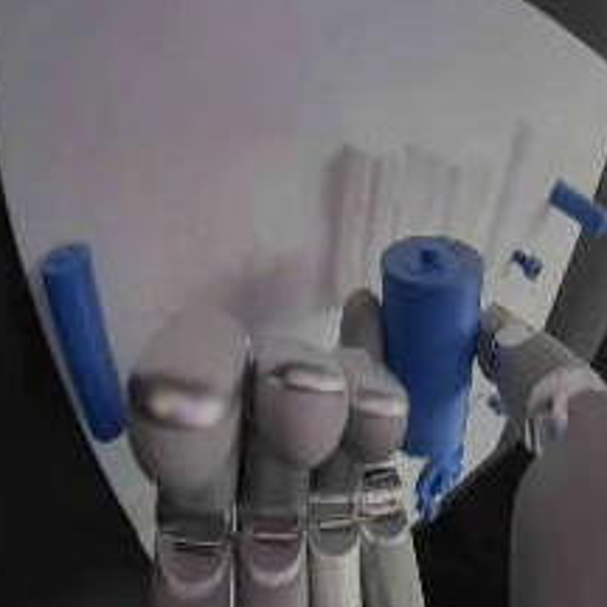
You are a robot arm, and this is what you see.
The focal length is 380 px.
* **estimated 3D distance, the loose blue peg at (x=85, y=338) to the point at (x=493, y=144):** 7.5 inches
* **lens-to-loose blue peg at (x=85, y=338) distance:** 4.1 inches
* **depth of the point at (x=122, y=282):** 4.8 inches
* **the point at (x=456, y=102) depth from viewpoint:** 6.3 inches
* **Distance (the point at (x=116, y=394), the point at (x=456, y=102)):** 6.4 inches
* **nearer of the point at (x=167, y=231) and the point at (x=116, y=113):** The point at (x=116, y=113)
